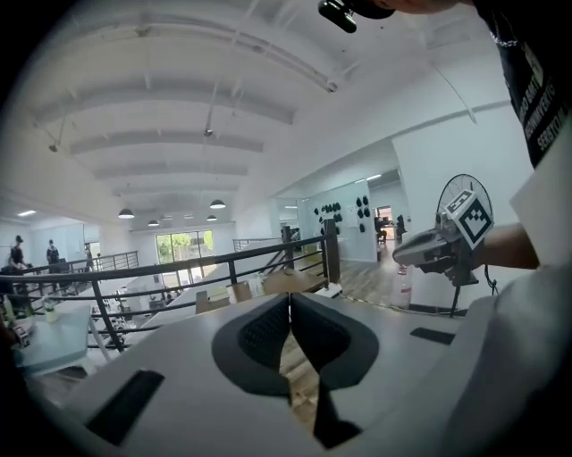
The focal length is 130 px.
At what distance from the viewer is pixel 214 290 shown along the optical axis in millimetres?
956

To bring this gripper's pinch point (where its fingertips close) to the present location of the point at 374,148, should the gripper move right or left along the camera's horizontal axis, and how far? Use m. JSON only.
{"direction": "right", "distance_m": 1.248}

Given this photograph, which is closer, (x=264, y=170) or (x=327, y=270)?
(x=327, y=270)

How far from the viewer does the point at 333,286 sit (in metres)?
2.16

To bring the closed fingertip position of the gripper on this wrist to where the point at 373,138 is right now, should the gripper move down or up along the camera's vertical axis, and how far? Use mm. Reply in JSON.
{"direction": "up", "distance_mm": 1235}

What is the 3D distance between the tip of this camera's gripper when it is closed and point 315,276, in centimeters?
117.5

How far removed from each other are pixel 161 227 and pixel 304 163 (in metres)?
6.50

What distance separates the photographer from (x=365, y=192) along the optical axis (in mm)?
3429

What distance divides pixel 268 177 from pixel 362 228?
310.0 cm

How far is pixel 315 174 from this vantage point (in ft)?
8.26

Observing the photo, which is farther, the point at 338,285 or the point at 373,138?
the point at 338,285

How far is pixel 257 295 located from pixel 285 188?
9.034 feet

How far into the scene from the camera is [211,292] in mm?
925

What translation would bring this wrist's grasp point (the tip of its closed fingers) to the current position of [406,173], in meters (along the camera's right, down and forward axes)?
(1.375, -0.695, 1.097)

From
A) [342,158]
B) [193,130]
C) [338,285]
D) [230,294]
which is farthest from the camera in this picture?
[193,130]

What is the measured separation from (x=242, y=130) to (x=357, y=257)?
479.6cm

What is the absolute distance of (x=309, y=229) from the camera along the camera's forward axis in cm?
533.6

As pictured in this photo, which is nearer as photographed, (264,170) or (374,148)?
(374,148)

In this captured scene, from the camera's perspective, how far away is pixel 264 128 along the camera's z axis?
2954 millimetres

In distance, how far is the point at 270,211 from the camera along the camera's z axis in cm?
434.2

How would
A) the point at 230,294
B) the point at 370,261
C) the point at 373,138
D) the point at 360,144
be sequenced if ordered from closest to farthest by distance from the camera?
1. the point at 230,294
2. the point at 373,138
3. the point at 360,144
4. the point at 370,261

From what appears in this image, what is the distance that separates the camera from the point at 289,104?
222.8 centimetres

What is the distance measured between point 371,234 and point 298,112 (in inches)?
140.58

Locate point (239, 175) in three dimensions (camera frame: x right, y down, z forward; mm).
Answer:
(-1833, -2063, 4873)

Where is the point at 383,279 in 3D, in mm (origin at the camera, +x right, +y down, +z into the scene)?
(1888, 1009, 2222)

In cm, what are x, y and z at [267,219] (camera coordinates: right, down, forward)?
(-63.4, -30.3, 431.0)

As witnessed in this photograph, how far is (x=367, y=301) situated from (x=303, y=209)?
4.06 metres
